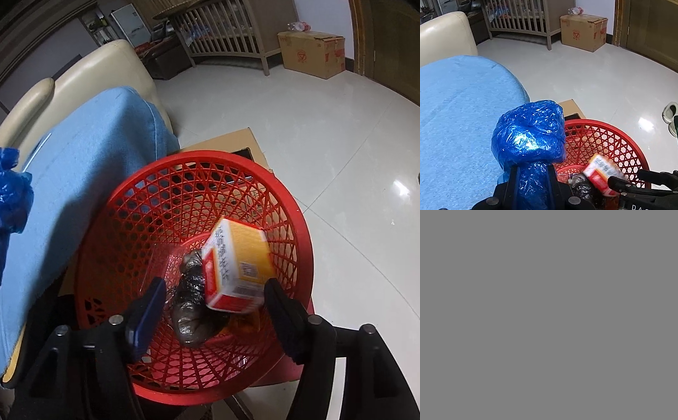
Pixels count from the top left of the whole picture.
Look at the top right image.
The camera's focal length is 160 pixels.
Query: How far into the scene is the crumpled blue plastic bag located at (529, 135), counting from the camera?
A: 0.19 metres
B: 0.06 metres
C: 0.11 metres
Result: C
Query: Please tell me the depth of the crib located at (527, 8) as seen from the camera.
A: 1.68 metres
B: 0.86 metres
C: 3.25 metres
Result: A
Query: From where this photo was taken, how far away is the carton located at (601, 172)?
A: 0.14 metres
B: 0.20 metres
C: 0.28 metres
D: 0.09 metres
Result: C
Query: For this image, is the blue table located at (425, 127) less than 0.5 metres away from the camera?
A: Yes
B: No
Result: A
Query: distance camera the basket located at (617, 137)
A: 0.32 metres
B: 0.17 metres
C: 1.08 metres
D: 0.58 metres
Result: A
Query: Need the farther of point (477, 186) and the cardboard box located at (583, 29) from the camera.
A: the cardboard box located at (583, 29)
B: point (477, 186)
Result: A
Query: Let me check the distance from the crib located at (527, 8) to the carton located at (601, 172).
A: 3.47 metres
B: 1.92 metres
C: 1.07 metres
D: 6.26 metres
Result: B
